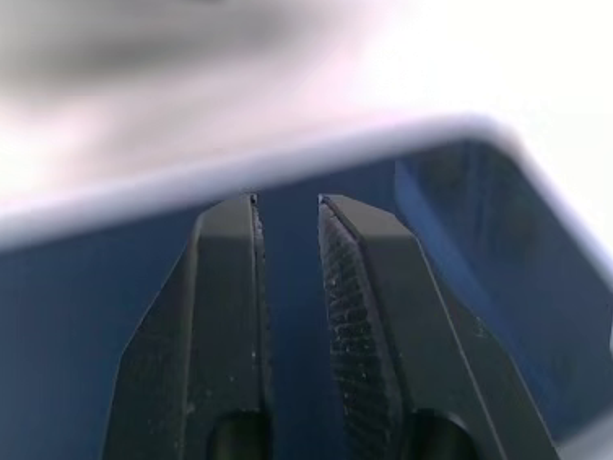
What's the range from the camera to point (124,442)? Answer in a sentence.

The camera is 5.9 cm from point (124,442).

How far does point (356,54) lie from the point of view of this shot? Tell me briefly.

Approximately 22.8 cm.

Compute the depth of point (482,145) in camera coordinates. Tell me briefly.

About 18.8 cm.

